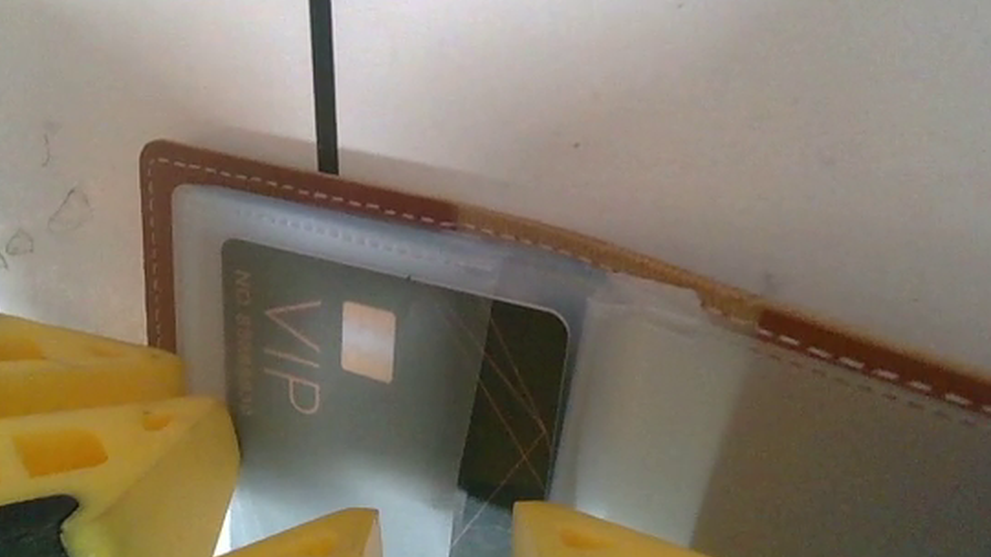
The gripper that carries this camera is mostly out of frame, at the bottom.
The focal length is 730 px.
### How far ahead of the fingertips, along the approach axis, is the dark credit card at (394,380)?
0.020 meters.

